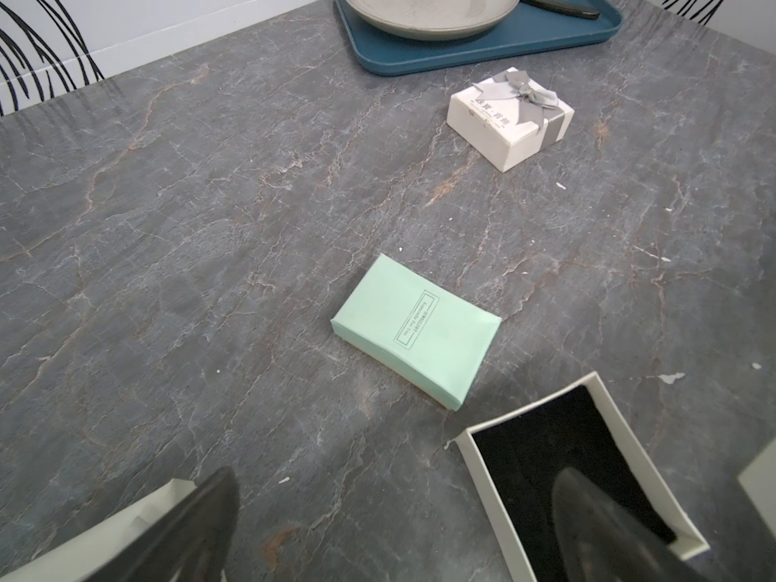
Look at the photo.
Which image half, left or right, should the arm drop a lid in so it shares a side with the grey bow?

right

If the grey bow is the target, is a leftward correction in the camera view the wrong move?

yes

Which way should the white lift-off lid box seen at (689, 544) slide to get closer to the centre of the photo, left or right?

left

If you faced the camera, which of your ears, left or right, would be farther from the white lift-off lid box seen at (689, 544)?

right

